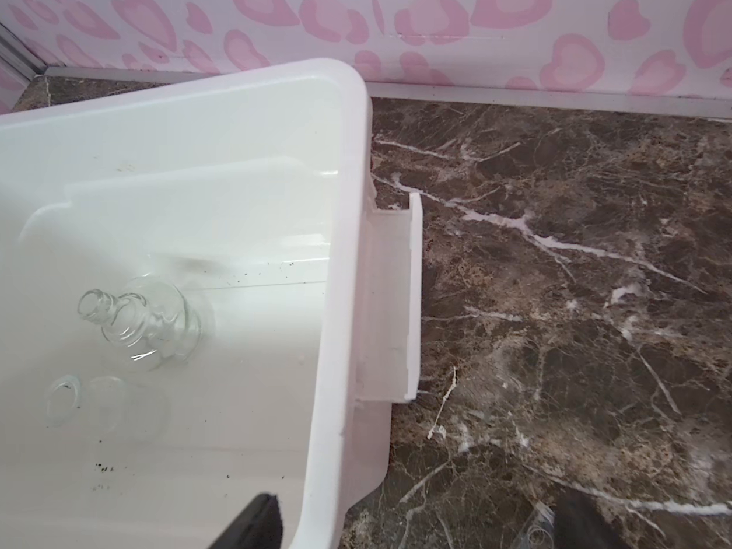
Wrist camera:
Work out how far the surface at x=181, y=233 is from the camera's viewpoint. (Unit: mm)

372 millimetres

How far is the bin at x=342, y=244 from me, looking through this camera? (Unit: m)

0.171 metres

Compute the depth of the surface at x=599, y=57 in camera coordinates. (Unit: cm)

34.9 centimetres

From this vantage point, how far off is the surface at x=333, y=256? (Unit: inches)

6.7 inches

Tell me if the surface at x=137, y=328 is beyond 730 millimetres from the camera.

No

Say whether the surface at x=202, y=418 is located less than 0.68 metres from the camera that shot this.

Yes

